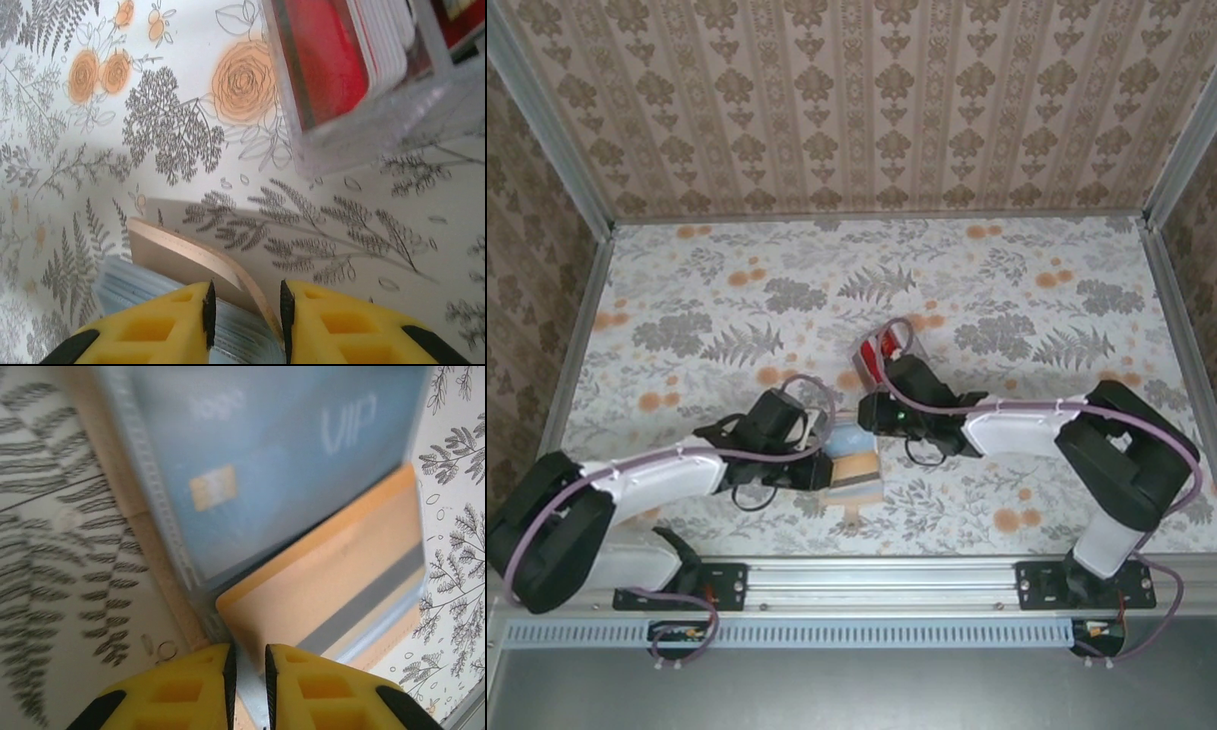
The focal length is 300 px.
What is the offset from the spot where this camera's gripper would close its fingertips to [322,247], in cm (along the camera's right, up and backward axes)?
(2.9, 1.0, -2.2)

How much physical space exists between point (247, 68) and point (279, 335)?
4.46 inches

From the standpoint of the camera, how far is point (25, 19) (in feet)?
0.922

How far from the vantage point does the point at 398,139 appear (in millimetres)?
103

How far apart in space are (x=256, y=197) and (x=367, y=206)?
0.047 m

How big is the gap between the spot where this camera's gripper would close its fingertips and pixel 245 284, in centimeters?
1.2

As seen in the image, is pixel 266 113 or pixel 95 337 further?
pixel 266 113

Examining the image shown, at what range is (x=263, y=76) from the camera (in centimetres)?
13.4

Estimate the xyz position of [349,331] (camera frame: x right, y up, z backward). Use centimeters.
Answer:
(2.6, -3.7, -7.2)

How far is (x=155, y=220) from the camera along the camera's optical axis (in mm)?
166

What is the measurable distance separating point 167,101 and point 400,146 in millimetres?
122

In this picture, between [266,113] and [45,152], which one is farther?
[45,152]

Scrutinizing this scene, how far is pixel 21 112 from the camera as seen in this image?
10.73 inches

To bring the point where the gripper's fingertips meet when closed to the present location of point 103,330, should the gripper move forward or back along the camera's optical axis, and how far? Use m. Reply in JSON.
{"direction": "back", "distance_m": 0.031}

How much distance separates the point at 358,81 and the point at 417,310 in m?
0.079

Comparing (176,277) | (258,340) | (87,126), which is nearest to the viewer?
(258,340)

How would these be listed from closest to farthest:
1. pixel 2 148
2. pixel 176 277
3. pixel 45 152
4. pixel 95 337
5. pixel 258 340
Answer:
pixel 95 337 < pixel 258 340 < pixel 176 277 < pixel 45 152 < pixel 2 148

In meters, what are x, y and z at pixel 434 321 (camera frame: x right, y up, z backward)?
(0.061, -0.045, -0.094)

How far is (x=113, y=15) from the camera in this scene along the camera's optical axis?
0.202 metres

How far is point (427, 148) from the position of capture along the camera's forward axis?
9.8 cm

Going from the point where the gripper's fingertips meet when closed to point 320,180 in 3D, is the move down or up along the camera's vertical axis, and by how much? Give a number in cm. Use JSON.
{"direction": "up", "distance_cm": 3.6}

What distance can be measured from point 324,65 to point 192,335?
0.221ft

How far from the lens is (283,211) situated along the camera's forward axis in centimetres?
12.5

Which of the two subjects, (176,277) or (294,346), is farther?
(176,277)

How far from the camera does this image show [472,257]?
0.295ft

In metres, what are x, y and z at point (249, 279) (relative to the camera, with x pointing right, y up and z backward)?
(0.002, -0.036, -0.108)

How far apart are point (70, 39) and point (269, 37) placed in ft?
0.607
